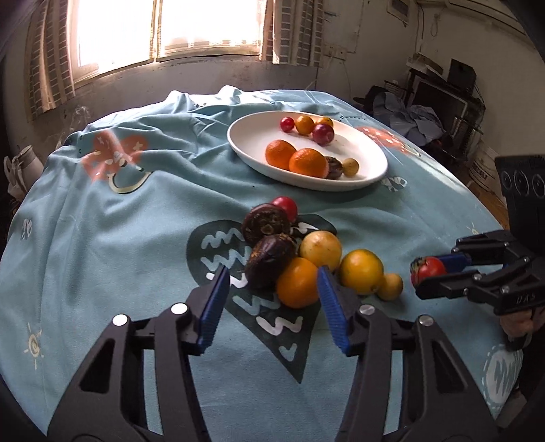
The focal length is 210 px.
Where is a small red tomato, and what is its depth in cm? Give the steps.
Pixel: (286, 203)
Edges: (277, 197), (297, 216)
Size in the image = sqrt((297 - 277)^2 + (216 - 197)^2) = 28 px
Actual size: about 2.6 cm
Distance = focal length * actual size / size in the image = 210 * 2.6 / 28 = 19.5 cm
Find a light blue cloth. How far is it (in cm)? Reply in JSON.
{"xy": [254, 367], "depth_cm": 11.6}
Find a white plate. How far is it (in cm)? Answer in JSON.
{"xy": [250, 134], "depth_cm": 34.0}
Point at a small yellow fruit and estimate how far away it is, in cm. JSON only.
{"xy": [390, 289], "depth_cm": 15.0}
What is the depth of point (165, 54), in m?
0.679
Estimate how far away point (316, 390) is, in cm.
10.6
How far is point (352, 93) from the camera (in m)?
1.181
